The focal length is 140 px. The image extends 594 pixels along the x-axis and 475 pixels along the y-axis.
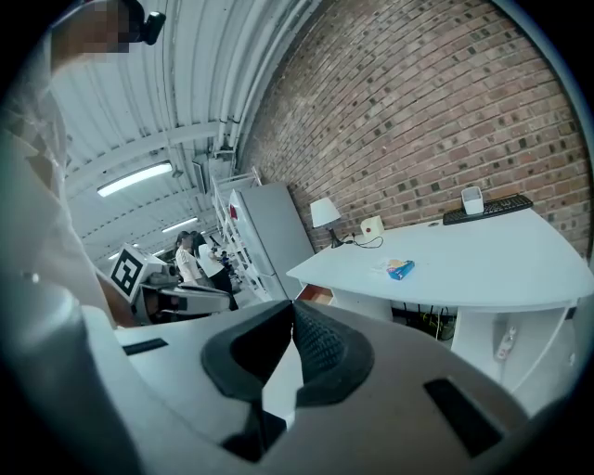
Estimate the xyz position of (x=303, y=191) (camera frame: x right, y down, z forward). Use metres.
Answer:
(0.077, -0.419, 1.386)

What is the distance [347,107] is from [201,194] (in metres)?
3.84

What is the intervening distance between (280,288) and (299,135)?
140.5 centimetres

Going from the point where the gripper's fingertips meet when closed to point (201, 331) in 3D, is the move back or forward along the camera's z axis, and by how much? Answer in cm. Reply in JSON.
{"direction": "back", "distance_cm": 5.8}

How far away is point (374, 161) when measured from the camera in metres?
0.75

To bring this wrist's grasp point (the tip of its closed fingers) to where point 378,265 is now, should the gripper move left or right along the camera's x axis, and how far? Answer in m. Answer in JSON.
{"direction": "right", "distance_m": 0.308}

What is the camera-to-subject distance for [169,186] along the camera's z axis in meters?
2.40

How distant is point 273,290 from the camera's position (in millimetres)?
1374

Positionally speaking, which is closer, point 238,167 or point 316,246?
point 316,246

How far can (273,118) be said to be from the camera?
1267 millimetres

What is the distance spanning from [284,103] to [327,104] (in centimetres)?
53.9

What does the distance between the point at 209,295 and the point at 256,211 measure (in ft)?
3.68

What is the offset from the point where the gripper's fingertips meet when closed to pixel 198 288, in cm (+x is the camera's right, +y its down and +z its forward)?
(-16.9, 4.7, 10.9)

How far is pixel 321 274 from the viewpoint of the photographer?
66.6 centimetres

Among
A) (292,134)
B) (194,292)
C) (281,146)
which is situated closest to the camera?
(194,292)

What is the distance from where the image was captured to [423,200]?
1.990ft

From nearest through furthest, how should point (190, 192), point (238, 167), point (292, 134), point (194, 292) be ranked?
point (194, 292) < point (292, 134) < point (238, 167) < point (190, 192)

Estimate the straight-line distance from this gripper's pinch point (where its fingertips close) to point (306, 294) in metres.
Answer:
0.89

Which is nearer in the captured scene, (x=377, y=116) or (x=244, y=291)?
(x=377, y=116)

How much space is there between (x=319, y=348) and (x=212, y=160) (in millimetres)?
2730

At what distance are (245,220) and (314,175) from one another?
0.72m

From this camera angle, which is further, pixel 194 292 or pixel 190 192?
pixel 190 192

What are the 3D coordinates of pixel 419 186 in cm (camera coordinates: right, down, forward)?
(67.7, -25.2, 60.1)

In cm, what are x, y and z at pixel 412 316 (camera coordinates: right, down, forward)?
(85.7, 61.6, 75.6)

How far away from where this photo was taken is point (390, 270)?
39.1 centimetres

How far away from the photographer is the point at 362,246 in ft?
2.53

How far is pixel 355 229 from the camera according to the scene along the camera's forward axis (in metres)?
1.07
